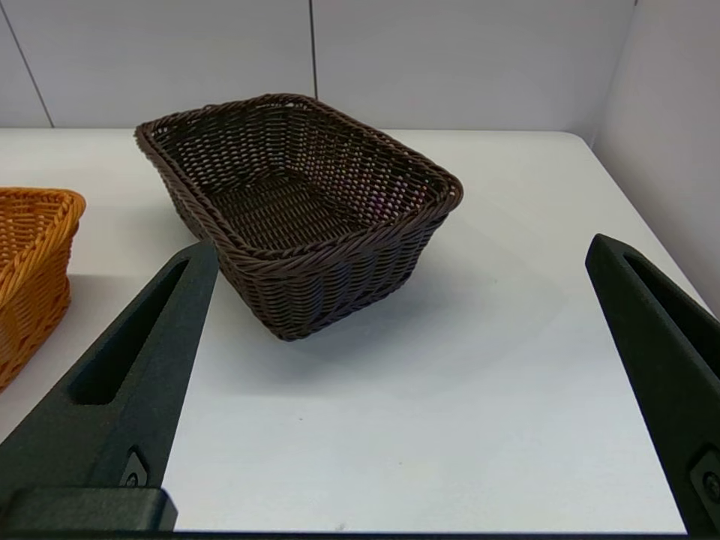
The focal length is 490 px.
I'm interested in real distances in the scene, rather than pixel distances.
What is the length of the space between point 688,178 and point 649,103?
0.393ft

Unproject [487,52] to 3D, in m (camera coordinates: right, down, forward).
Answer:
(0.156, -0.267, 0.594)

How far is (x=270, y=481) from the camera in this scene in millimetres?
277

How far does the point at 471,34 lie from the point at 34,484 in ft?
2.07

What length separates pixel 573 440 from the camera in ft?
0.96

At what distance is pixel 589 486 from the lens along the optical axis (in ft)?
0.89

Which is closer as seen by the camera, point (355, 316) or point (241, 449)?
point (241, 449)

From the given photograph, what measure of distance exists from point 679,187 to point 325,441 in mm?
408

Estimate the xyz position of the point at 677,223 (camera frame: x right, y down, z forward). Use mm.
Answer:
(302, -44, 460)

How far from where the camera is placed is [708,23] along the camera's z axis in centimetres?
42.8

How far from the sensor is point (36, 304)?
33.8cm

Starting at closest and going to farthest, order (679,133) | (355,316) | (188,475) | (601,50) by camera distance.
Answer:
(188,475) < (355,316) < (679,133) < (601,50)

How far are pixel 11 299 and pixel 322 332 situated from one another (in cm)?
20.4

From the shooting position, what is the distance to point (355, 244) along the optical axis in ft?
1.01

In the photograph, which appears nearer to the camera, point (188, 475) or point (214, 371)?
point (188, 475)

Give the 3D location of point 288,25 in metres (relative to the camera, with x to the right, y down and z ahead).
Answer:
(-0.087, -0.298, 0.588)

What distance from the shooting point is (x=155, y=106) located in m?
0.66

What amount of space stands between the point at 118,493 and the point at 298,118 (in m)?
0.50

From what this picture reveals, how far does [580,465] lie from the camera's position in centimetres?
28.1

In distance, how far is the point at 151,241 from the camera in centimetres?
46.7

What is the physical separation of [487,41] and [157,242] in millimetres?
446

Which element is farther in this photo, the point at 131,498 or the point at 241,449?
the point at 241,449

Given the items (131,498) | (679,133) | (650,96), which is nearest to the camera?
(131,498)
